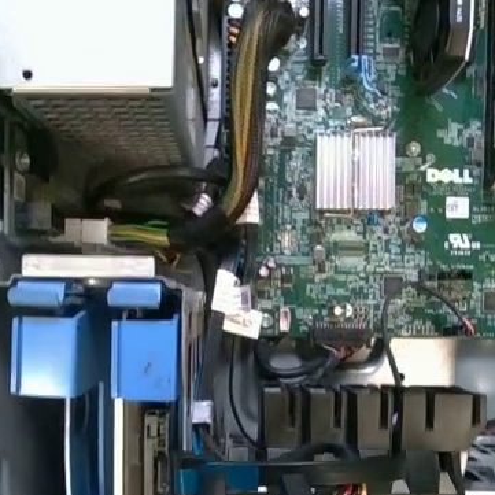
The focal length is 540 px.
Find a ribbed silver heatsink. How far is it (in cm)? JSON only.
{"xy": [354, 172], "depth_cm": 30.1}
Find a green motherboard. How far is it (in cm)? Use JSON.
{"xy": [351, 263], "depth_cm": 31.2}
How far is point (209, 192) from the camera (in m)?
0.317
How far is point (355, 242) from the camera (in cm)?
31.1
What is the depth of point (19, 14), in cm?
16.6
